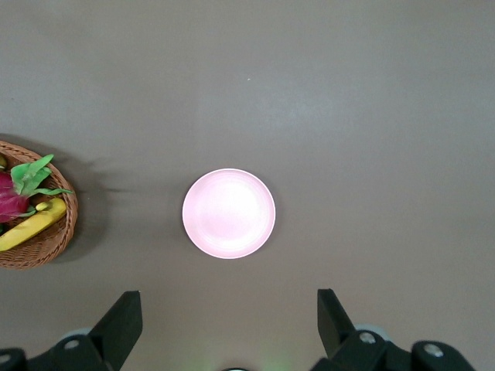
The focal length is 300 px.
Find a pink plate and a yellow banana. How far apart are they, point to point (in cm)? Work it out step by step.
Pink plate: pixel (228, 214), depth ~ 64.9 cm
Yellow banana: pixel (31, 224), depth ~ 57.7 cm
Difference across the image ~ 38.0 cm
Depth difference = 64.9 - 57.7 = 7.2 cm
Distance = sqrt(difference across the image**2 + depth difference**2) = sqrt(38.0**2 + 7.2**2) = 38.7 cm
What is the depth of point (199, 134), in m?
0.630
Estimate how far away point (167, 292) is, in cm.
67.9
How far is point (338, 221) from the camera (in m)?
0.669
